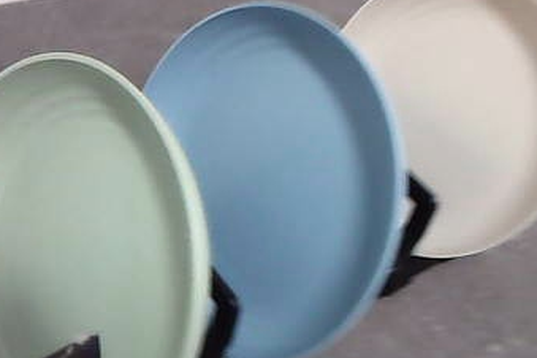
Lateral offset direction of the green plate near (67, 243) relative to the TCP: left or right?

Looks like left.

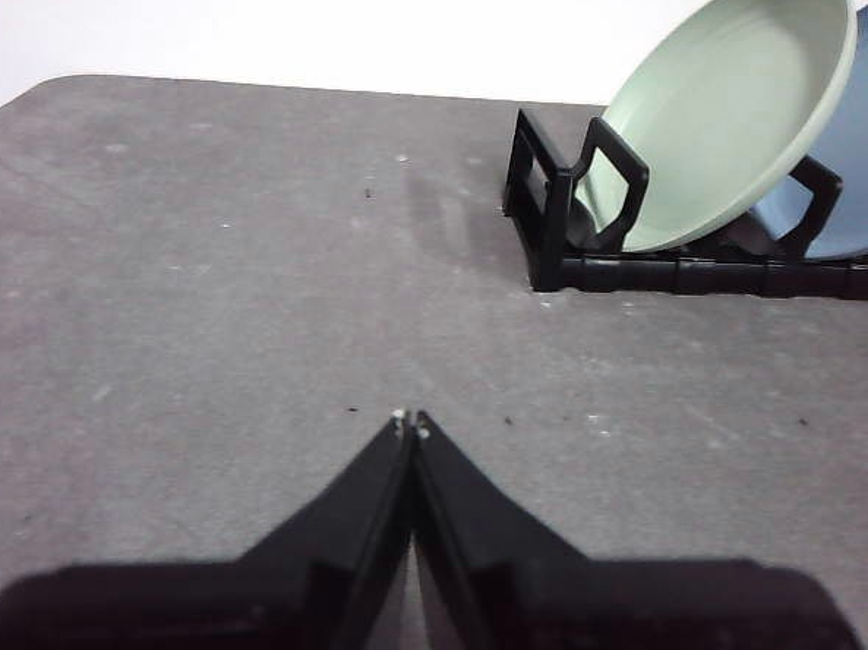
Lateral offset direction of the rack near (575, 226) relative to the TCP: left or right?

Looks like right.

